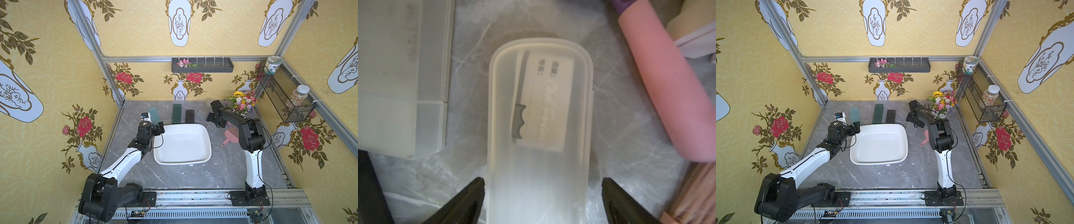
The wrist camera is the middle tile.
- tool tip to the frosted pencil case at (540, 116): 1.9 inches
